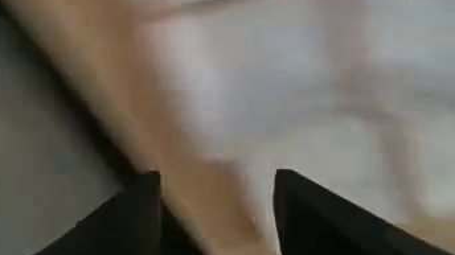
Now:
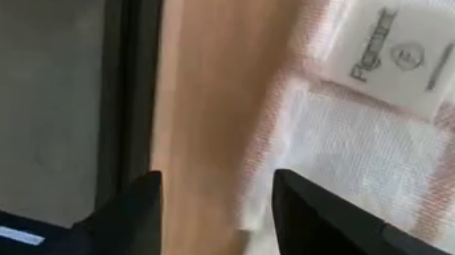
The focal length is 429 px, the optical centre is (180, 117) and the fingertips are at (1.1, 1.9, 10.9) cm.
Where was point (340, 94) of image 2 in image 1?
[219, 4]
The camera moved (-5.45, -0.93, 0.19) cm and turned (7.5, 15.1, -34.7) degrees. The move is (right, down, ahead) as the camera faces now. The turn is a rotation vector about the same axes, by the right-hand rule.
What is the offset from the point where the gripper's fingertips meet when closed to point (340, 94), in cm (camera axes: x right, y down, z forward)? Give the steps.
In image 1: (219, 4)
Lens distortion: small
Without the rotation = (219, 4) rotated by (-7.5, -15.1, 34.7) degrees = (152, 68)
Parallax in x = 152 - 340 = -188 px
Pixels from centre = 152 - 180 = -28 px
Depth = (focal length · move right - pixels from centre · move ahead) / parallax = (429 · (-5.45) - (-28) · 0.19) / (-188) = (-2338.05 - (-5.32)) / (-188) = -2332.73 / (-188) = 12.4 cm
Right of the camera = (x - centre x) · depth / focal length = (340 - 180) · 12.4 / 429 = 4.6 cm
Down from the camera = (y - centre y) · depth / focal length = (94 - 117) · 12.4 / 429 = -0.7 cm
From the fingertips = (right, down, depth) - fingertips = (4.6, -0.7, 12.4) - (1.1, 1.9, 10.9) = (3.5, -2.6, 1.5) cm
Between the fingers? no
